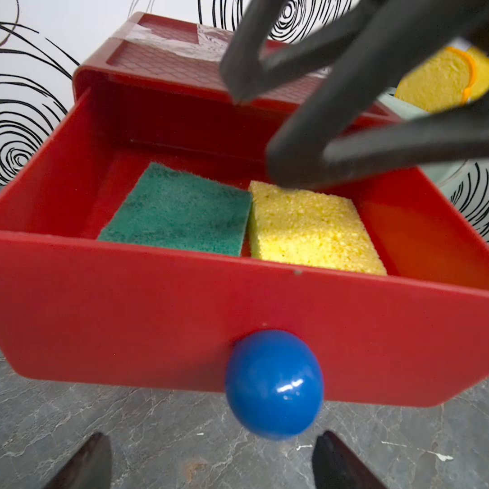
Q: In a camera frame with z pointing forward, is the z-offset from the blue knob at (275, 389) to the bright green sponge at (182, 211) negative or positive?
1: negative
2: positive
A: 2
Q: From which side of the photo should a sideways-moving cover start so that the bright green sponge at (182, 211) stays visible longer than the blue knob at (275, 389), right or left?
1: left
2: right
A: 2
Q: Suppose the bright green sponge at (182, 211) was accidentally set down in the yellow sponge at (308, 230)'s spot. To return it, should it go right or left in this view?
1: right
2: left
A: 2
